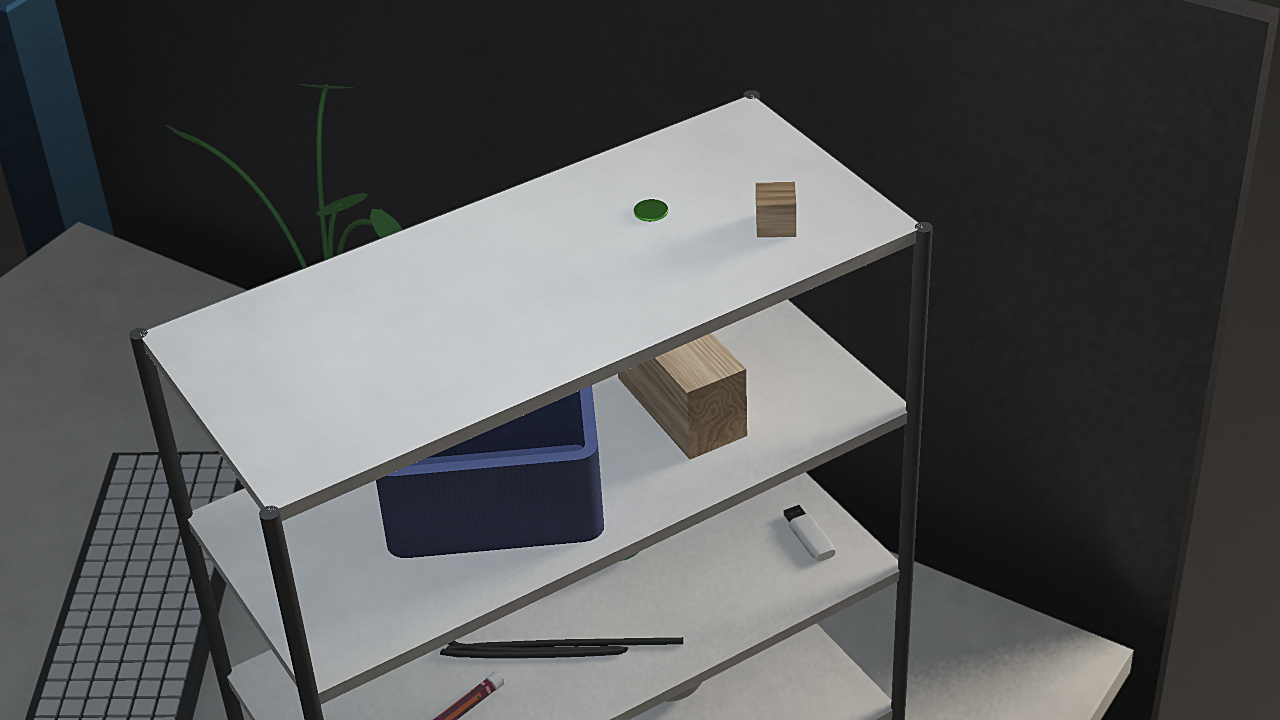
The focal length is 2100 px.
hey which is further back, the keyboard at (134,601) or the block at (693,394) the keyboard
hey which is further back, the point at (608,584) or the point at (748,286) the point at (608,584)
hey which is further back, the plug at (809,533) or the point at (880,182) the point at (880,182)
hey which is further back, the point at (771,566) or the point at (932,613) the point at (932,613)
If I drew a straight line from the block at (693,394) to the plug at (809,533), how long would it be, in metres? 0.20 meters
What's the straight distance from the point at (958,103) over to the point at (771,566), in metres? 0.38 meters
